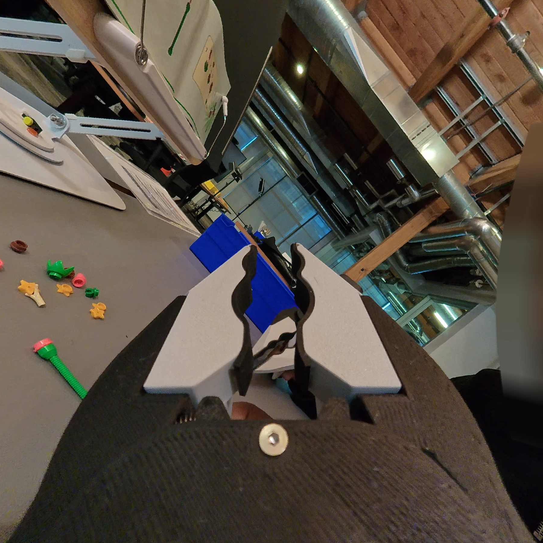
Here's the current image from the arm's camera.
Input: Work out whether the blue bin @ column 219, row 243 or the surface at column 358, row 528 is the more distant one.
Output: blue bin @ column 219, row 243
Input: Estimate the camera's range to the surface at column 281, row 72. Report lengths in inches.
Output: 190.6
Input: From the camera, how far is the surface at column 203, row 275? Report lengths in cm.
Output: 46.6
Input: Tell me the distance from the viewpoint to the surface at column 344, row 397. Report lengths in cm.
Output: 6.4
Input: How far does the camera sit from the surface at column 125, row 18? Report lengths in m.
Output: 0.160
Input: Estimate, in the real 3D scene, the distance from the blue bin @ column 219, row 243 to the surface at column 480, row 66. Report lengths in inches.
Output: 131.1
